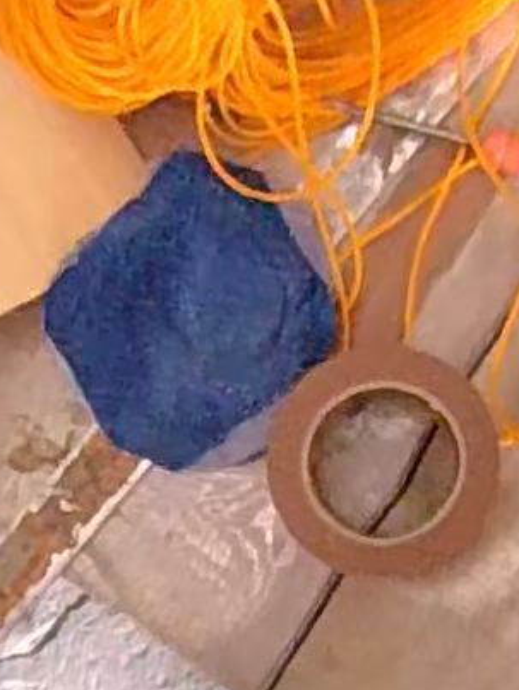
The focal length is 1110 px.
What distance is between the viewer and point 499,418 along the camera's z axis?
0.582 metres

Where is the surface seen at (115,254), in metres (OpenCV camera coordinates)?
(-0.075, -0.046, 0.607)

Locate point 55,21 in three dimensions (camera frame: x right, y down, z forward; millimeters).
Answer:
(-97, -153, 572)

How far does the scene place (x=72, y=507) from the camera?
2.007 feet

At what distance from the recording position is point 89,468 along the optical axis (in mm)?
614

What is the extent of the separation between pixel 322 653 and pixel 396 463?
11.1cm

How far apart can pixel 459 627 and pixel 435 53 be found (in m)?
0.305

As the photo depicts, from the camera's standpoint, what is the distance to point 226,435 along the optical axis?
1.966 ft

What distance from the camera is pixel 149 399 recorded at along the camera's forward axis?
0.610 meters

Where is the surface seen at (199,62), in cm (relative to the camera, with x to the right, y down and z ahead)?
(-2.8, -13.5, 56.9)

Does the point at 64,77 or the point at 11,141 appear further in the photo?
the point at 11,141

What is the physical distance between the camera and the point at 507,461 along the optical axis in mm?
574

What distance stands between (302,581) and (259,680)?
5.9cm

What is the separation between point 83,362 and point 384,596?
0.206 metres

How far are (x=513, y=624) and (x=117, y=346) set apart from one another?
25.9cm

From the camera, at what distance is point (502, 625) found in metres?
0.568

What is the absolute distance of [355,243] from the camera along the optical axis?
0.601 metres

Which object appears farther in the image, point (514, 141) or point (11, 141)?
point (11, 141)

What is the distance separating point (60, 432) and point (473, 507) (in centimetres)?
23.2

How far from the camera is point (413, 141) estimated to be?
0.615m
